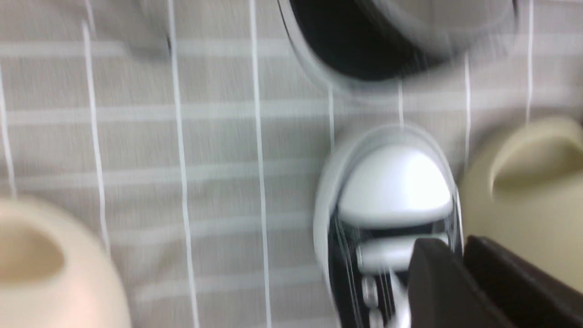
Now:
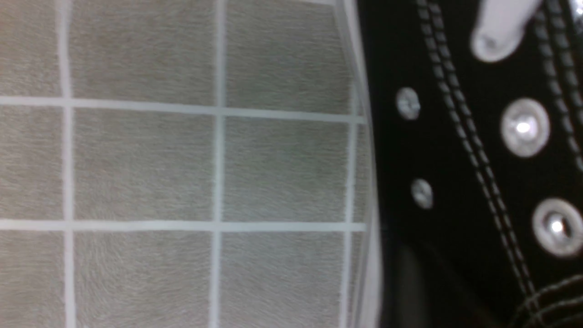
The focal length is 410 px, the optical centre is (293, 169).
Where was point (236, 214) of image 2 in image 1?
out of view
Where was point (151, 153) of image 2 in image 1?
out of view
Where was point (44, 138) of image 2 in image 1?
out of view
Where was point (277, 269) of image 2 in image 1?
out of view
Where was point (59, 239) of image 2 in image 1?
out of view
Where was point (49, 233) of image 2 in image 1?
out of view
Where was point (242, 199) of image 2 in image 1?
out of view
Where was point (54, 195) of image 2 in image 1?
out of view
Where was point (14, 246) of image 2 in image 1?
out of view
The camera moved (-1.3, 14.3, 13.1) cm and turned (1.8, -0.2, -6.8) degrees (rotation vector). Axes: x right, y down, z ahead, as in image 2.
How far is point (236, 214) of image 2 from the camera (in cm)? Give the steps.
Same point in image 1: out of view, so can't triangulate
Estimated depth ~ 14.4 cm
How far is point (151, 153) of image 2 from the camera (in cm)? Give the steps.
Same point in image 1: out of view, so can't triangulate
Estimated depth ~ 13.7 cm
